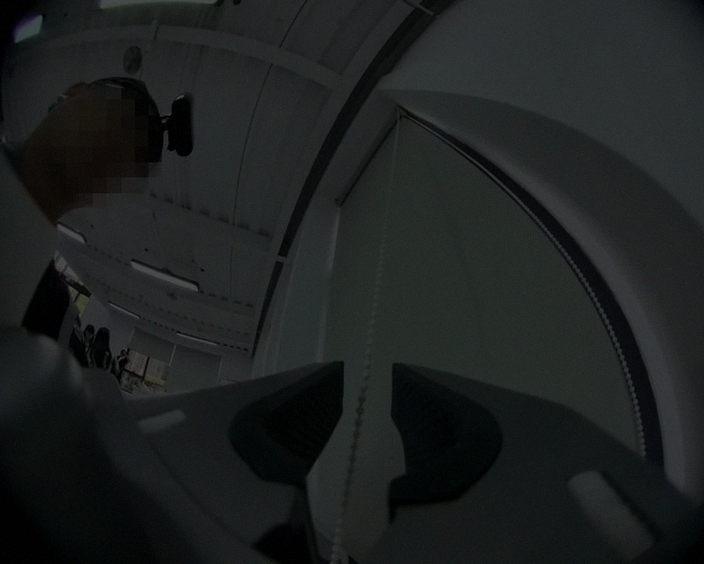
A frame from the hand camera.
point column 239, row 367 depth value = 4.82 metres
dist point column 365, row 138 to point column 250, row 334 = 4.73 metres
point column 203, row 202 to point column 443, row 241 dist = 2.18 metres
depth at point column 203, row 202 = 1.55 metres
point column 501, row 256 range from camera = 0.26 metres
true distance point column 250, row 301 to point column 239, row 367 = 3.17 metres
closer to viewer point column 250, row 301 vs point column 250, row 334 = point column 250, row 301
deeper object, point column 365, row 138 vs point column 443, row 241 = point column 365, row 138
